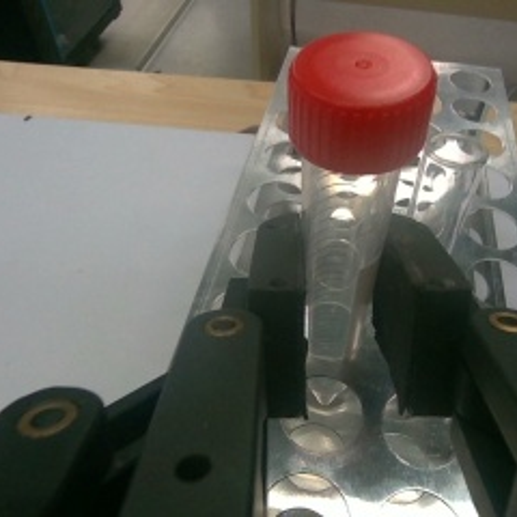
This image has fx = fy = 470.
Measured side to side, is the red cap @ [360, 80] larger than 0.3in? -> yes
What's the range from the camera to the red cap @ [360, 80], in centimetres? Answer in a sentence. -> The estimated depth of the red cap @ [360, 80] from the camera is 6.3cm.
